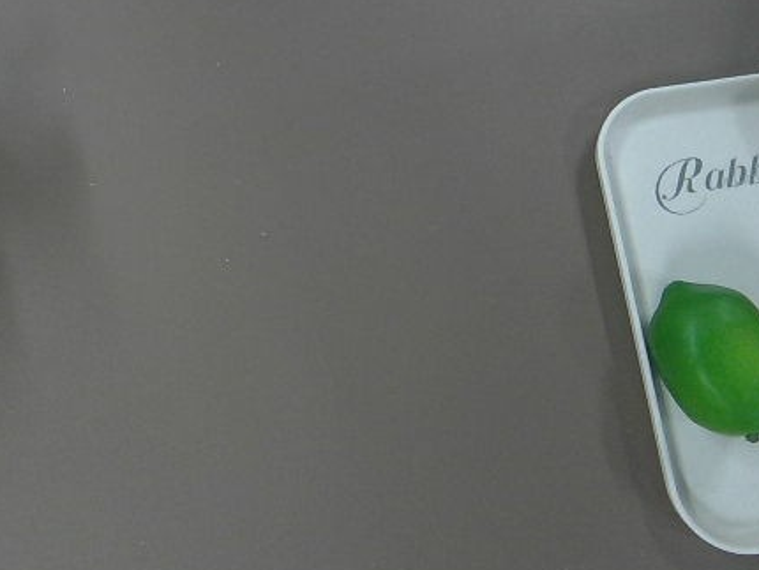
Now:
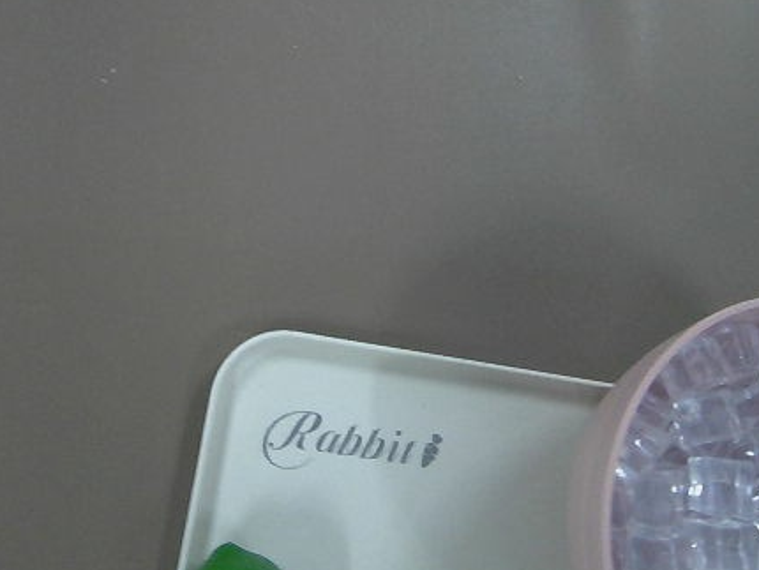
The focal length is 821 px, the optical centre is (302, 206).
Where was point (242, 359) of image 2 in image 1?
[611, 130]
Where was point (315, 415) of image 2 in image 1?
[694, 160]
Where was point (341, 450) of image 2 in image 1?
[730, 183]
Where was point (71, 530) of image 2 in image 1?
[518, 320]
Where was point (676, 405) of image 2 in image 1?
out of view
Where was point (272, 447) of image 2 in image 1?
[666, 198]
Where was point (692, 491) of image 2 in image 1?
out of view
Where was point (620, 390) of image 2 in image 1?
out of view
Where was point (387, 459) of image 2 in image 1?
out of view
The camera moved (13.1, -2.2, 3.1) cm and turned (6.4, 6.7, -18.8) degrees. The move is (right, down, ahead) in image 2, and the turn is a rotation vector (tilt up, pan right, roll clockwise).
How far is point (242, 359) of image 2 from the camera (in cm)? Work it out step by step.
In image 1: (611, 130)
Lens distortion: small
Without the rotation = (611, 130) rotated by (-6.4, -6.7, 18.8) degrees = (501, 306)
Disparity in x = 501 - 242 = 259 px
Pixels from centre = 501 - 302 = 199 px
Depth = (focal length * move right - pixels from centre * move ahead) / disparity = (821 * 13.1 - 199 * 3.1) / 259 = (10755.1 - 616.9) / 259 = 10138.2 / 259 = 39.1 cm
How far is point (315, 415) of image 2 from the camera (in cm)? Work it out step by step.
In image 1: (694, 160)
Lens distortion: small
Without the rotation = (694, 160) rotated by (-6.4, -6.7, 18.8) degrees = (566, 359)
Disparity in x = 566 - 315 = 251 px
Pixels from centre = 566 - 302 = 264 px
Depth = (focal length * move right - pixels from centre * move ahead) / disparity = (821 * 13.1 - 264 * 3.1) / 251 = (10755.1 - 818.4) / 251 = 9936.7 / 251 = 39.6 cm
